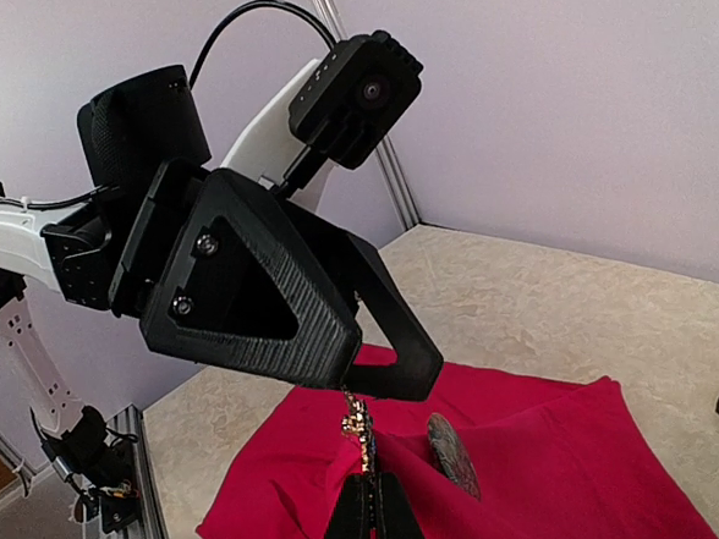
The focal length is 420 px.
Operator: I'd like the distance from the camera to the spot at pixel column 453, row 248.
Robot: 776mm.
Operator: What is the depth separation between the spot at pixel column 306, row 216 and the spot at pixel column 400, row 282, the farther of the two?
Robot: 578mm.
Operator: Let me know whether the spot at pixel column 56, row 509 is farther from the camera than 220mm. Reply YES or NO.
Robot: YES.
Operator: I need to know which is nearer the camera, the spot at pixel column 73, row 17 or the spot at pixel column 582, row 344.
Robot: The spot at pixel column 582, row 344.
Operator: Tell me how far it is between the spot at pixel column 453, row 248 and the spot at pixel column 153, row 538.
Robot: 685mm.
Operator: distance the spot at pixel column 56, row 509 and the spot at pixel column 582, row 344
Robot: 833mm.
